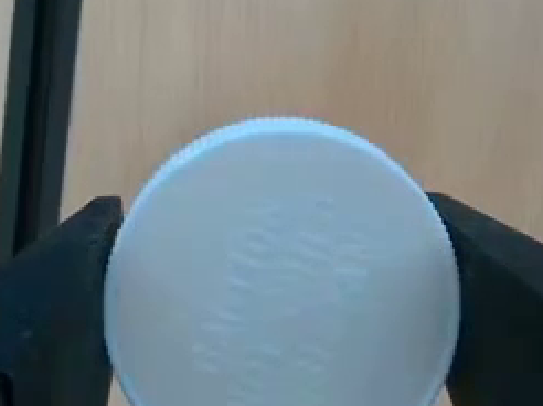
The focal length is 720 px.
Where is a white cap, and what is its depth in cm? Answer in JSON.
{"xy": [283, 296], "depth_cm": 8.7}
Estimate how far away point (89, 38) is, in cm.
16.2
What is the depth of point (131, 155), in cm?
16.3
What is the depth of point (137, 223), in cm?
8.7
